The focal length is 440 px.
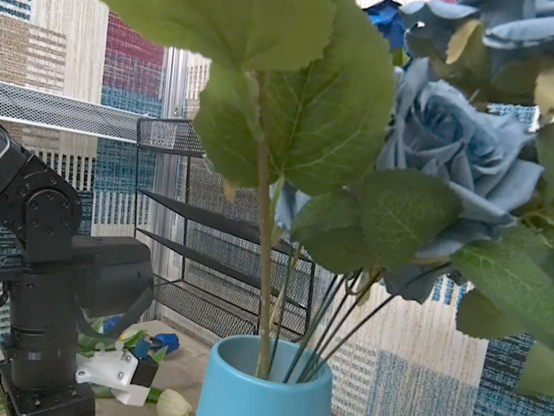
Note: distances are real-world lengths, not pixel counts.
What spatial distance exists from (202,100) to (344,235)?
8.1cm

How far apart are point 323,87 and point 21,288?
301 millimetres

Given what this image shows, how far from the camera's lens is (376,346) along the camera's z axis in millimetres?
660

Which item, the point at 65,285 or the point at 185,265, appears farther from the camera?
the point at 185,265

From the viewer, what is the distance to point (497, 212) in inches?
7.38

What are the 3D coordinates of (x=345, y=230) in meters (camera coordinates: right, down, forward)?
(0.028, 0.010, 0.194)

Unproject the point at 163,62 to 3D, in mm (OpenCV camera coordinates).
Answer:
(-242, -281, 919)

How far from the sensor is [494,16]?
0.212 m

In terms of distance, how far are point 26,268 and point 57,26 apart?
557 millimetres

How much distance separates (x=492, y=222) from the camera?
7.59 inches

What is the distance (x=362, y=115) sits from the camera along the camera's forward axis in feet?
0.571

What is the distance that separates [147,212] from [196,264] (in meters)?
0.161

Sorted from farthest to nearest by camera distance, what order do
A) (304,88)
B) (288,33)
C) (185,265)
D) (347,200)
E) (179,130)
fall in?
(185,265), (179,130), (347,200), (304,88), (288,33)

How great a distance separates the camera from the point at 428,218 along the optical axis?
0.184 meters

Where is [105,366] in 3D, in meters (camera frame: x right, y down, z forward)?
(-0.181, 0.156, 0.433)

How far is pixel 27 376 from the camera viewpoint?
0.349 meters

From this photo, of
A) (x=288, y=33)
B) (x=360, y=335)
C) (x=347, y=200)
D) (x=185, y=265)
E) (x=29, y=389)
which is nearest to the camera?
(x=288, y=33)

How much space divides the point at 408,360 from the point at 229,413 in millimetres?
463

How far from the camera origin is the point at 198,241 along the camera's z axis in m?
0.872

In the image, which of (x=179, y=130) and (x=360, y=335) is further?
(x=179, y=130)

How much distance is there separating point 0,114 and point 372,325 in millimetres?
640

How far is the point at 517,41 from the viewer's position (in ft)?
0.667

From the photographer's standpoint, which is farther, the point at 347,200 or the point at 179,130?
the point at 179,130
